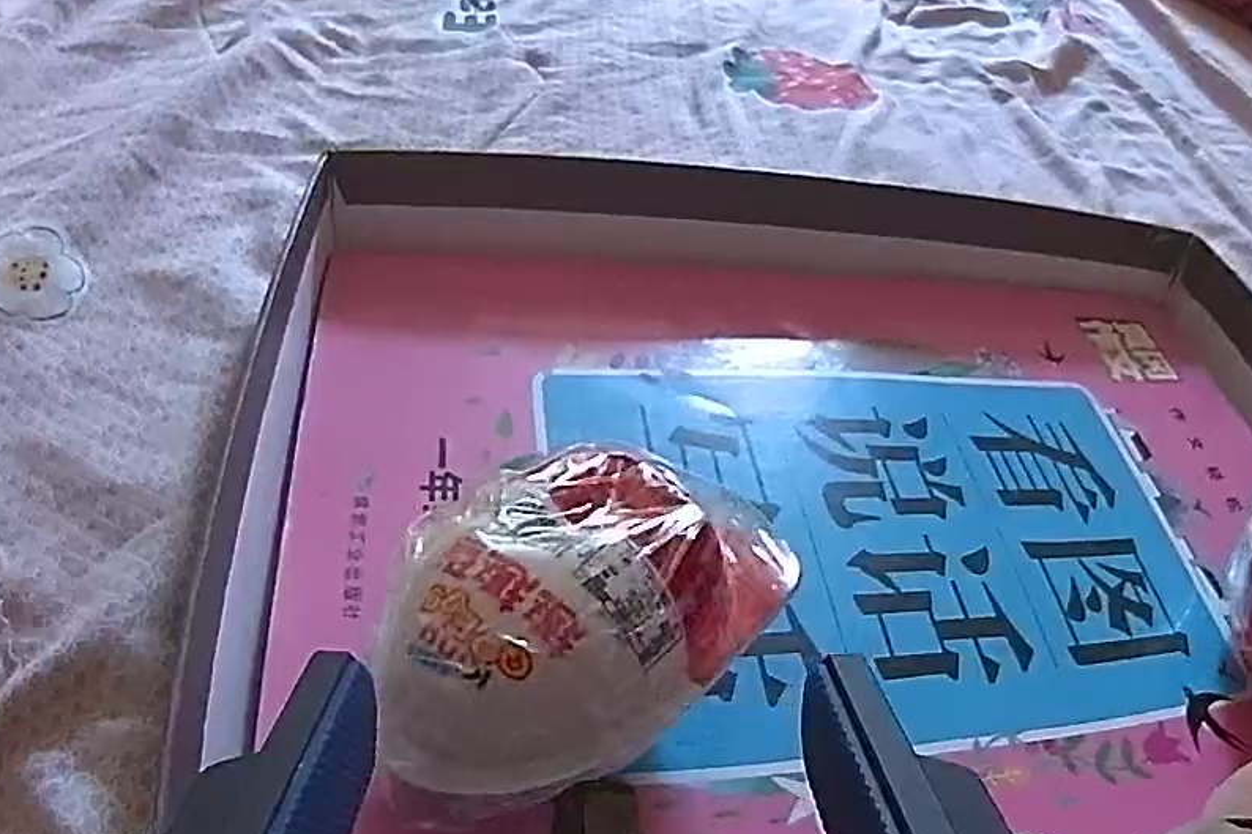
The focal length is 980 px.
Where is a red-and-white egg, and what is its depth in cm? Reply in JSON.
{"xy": [584, 620], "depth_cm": 13.6}
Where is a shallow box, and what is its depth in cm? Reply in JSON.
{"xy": [710, 186], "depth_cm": 28.3}
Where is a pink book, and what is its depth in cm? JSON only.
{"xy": [741, 320], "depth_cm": 27.4}
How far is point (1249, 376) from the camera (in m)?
0.276
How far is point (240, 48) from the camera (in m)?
0.338
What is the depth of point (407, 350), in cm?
24.7
